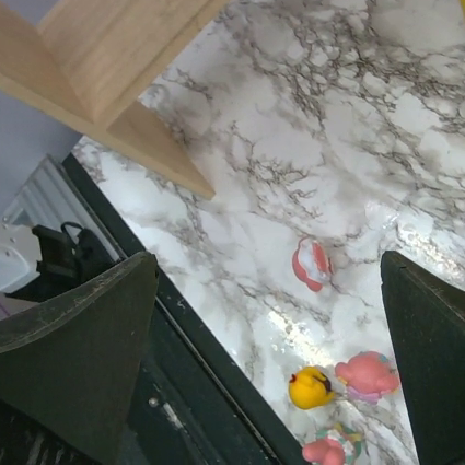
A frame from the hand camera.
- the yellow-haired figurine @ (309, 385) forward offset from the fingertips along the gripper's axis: 2.0 inches.
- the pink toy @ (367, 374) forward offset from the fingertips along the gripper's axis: 2.1 inches.
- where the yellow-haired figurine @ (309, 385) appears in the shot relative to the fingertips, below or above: Below.
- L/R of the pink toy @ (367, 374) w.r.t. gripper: Right.
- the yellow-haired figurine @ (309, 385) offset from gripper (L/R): 1.2 inches to the right.
